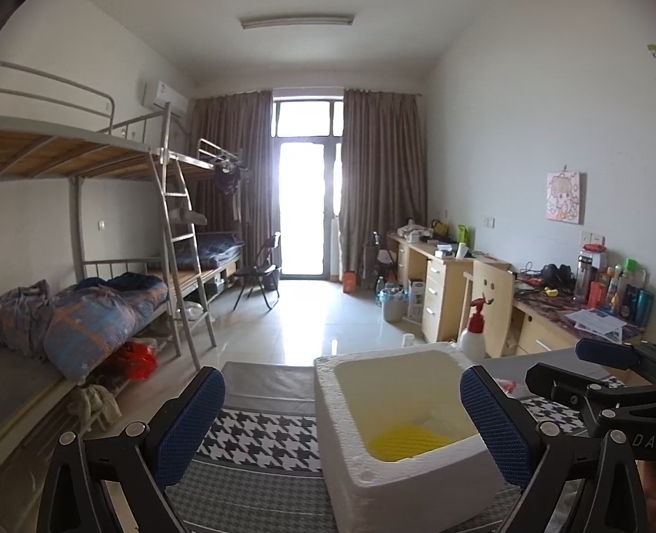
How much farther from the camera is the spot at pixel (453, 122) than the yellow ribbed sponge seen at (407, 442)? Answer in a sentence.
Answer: The front-to-back separation from the yellow ribbed sponge seen at (407, 442) back to the spot at pixel (453, 122) is 239 cm.
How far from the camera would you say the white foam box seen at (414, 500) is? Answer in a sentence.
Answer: The white foam box seen at (414, 500) lies at roughly 15 cm from the camera.
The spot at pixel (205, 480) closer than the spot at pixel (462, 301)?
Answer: yes
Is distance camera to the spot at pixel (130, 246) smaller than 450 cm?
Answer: yes
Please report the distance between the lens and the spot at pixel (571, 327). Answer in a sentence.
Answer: The distance between the lens and the spot at pixel (571, 327) is 69 cm.
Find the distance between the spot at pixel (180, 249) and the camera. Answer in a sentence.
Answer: By my estimate, the spot at pixel (180, 249) is 295 cm from the camera.
